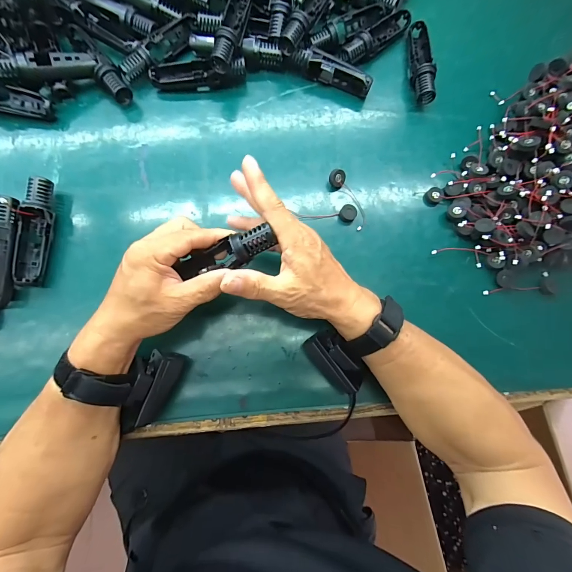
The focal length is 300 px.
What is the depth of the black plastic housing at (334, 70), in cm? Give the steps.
Edges: (290, 54), (369, 89)
Real size ~ 11.5 cm
Size in the image = sqrt((369 - 290)**2 + (89 - 54)**2) = 86 px
Depth = focal length * real size / size in the image = 300 * 11.5 / 86 = 40.1 cm
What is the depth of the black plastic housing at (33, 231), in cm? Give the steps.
Edges: (40, 176), (29, 286)
Real size ~ 12.5 cm
Size in the image = sqrt((40 - 29)**2 + (286 - 176)**2) = 111 px
Depth = focal length * real size / size in the image = 300 * 12.5 / 111 = 33.8 cm
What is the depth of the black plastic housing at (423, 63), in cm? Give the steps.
Edges: (420, 20), (424, 105)
Real size ~ 11.6 cm
Size in the image = sqrt((424 - 420)**2 + (105 - 20)**2) = 85 px
Depth = focal length * real size / size in the image = 300 * 11.6 / 85 = 40.9 cm
